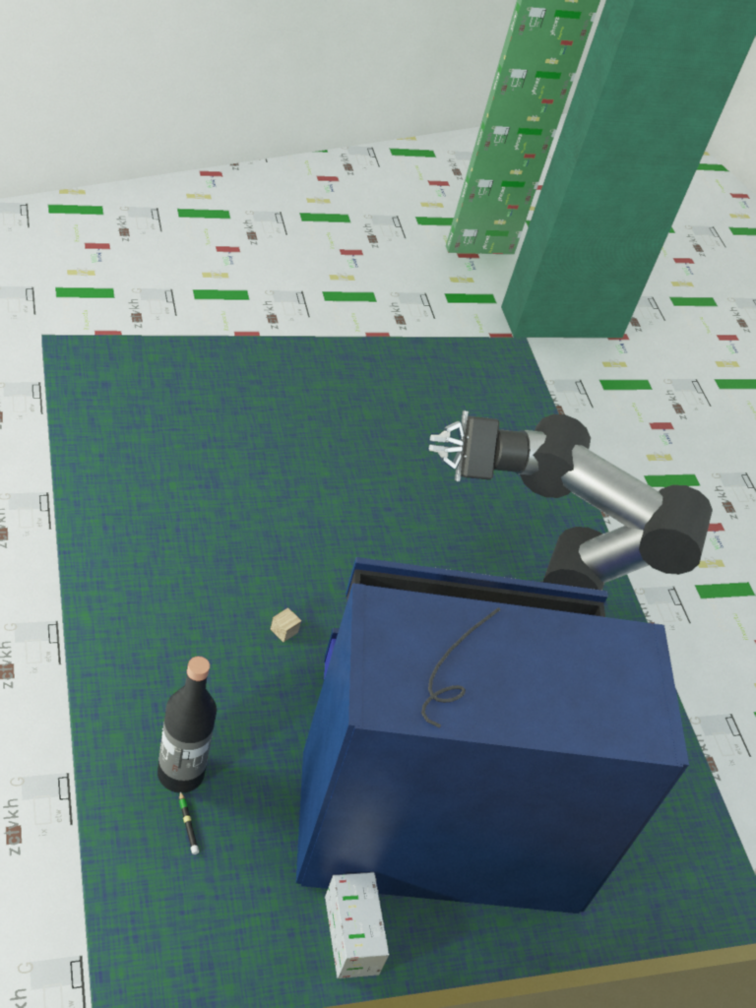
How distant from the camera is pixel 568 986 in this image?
5.222ft

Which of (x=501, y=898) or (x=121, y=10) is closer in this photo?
(x=501, y=898)

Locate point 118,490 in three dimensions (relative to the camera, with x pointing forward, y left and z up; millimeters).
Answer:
(2458, 492, 25)

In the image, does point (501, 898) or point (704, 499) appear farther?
point (704, 499)

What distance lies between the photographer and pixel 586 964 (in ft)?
6.576

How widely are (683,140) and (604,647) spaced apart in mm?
2162

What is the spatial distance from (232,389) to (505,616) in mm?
1067

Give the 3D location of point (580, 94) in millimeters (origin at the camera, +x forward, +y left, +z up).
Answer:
(3504, -547, 1109)

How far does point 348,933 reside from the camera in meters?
1.884

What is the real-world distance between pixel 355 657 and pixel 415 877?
438mm

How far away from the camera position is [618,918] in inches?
81.38

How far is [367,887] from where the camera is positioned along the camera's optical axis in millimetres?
1938

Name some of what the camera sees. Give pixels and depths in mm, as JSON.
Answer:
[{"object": "box", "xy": [356, 925], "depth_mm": 1894}, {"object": "cube", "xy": [285, 624], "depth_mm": 2282}]

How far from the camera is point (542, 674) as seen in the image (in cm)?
178.7

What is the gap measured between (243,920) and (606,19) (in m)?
2.472

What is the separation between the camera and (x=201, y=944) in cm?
190.6

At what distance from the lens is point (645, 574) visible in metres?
3.442

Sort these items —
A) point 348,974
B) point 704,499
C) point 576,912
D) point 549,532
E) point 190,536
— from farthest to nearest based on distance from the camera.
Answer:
1. point 549,532
2. point 190,536
3. point 704,499
4. point 576,912
5. point 348,974
